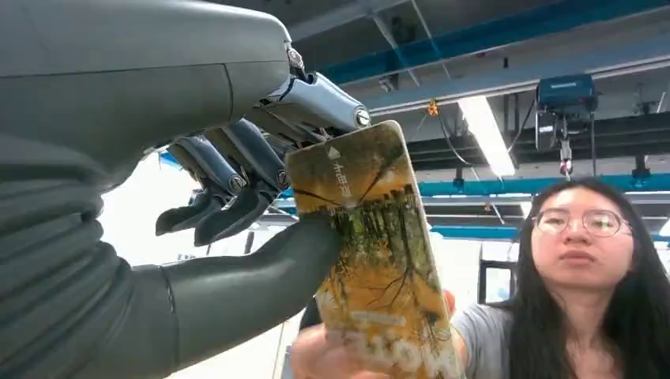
the depth at the spot at (233, 358)?
50.6 centimetres
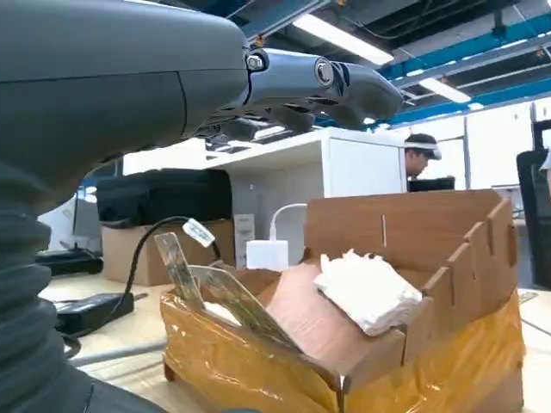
the depth at the box at (414, 361)?
15.2 centimetres
